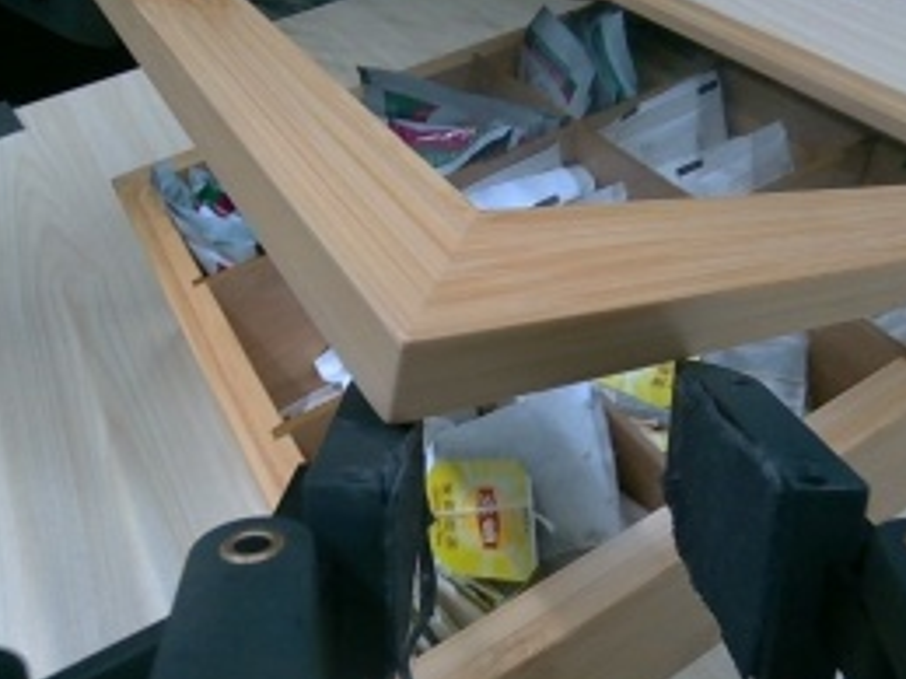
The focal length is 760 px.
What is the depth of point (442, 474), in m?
0.187
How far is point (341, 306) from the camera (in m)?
0.080
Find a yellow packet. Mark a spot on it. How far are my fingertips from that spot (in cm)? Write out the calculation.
Where the fingertips would meet: pixel (541, 411), depth: about 11.2 cm
Yellow packet: pixel (480, 498), depth: about 18.0 cm
Forward = object depth - fingertip depth = 18.0 - 11.2 = 6.8 cm
Right of the fingertips: about -0.9 cm
Down from the fingertips: about 2.5 cm
Straight-line distance = sqrt(forward^2 + right^2 + down^2) = sqrt(6.8^2 + (-0.9)^2 + 2.5^2) = 7.3 cm
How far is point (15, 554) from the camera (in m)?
0.257
